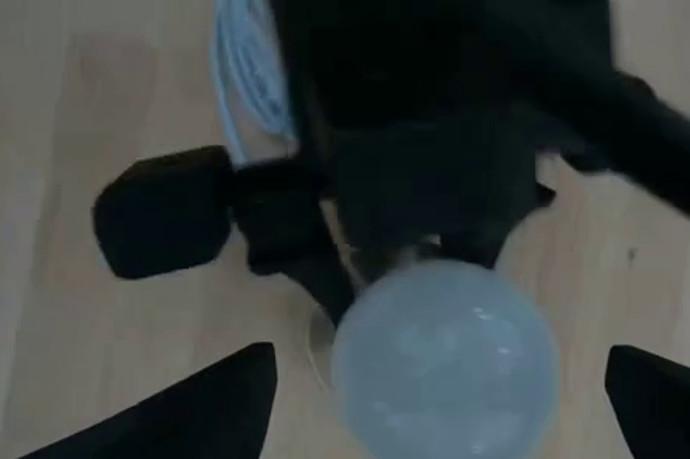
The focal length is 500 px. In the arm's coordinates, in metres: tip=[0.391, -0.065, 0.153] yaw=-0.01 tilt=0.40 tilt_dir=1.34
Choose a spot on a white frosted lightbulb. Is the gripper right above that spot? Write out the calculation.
White frosted lightbulb: pixel (444, 368)
Going straight down, the gripper lands at: (430, 355)
Offset right in the picture ≈ 0.003 m
Offset up in the picture ≈ -0.004 m
Picture right, in the arm's axes = (cos(yaw), sin(yaw)) = (cos(-0.01), sin(-0.01)) = (1.000, -0.010)
Picture up, in the arm's axes = (-sin(yaw), cos(yaw)) = (0.010, 1.000)
Move = offset right × picture right + offset up × picture up = 0.003 × (1.000, -0.010) + (-0.004) × (0.010, 1.000) = (0.003, -0.004) m
Target = tip + move = (0.391, -0.065) + (0.003, -0.004) = (0.394, -0.069) m
Distance to move = √(0.003² + (-0.004)²) = 0.005 m
Lined up (within 0.02 m)? 0.005 < 0.02, so yes
